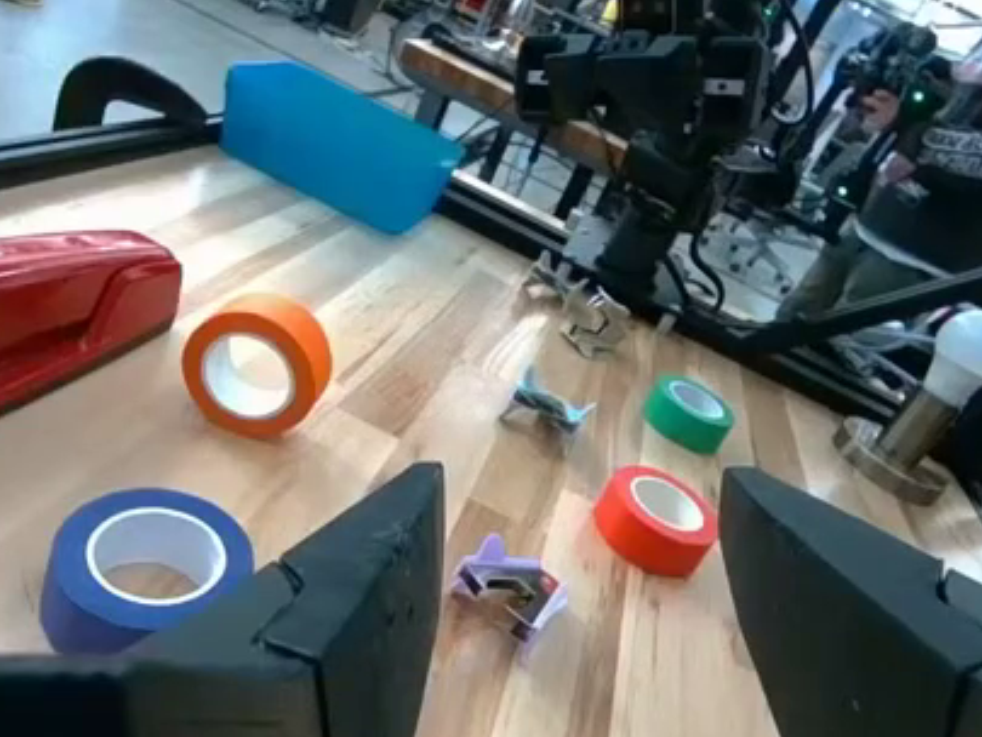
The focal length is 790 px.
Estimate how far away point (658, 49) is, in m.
0.533
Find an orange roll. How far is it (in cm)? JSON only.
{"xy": [253, 406], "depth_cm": 36.6}
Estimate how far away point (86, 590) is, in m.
0.235
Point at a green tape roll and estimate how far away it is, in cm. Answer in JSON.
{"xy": [689, 415], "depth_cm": 54.3}
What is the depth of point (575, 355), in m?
0.613
